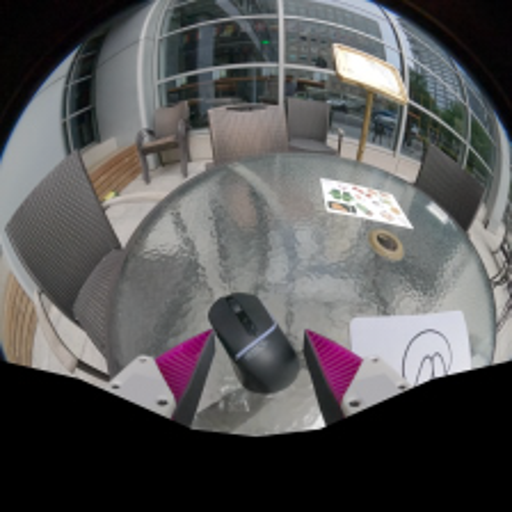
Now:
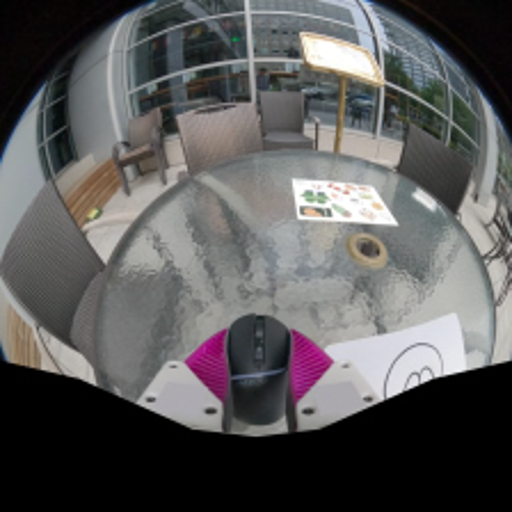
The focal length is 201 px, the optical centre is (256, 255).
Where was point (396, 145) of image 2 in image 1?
[414, 164]
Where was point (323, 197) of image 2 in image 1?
[348, 197]
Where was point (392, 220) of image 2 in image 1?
[407, 224]
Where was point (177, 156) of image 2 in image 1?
[200, 151]
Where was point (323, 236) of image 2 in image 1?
[348, 228]
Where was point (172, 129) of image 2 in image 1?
[197, 124]
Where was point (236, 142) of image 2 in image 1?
[263, 143]
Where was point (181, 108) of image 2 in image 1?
[208, 105]
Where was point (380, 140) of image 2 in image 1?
[399, 158]
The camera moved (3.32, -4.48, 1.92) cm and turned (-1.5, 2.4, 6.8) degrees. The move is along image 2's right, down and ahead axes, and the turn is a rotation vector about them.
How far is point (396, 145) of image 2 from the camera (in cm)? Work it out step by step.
In image 1: (414, 164)
Lens distortion: too large to triangulate
Depth ≈ 212.5 cm
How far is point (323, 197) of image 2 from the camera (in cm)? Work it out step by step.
In image 1: (348, 197)
Lens distortion: too large to triangulate
Depth ≈ 39.6 cm
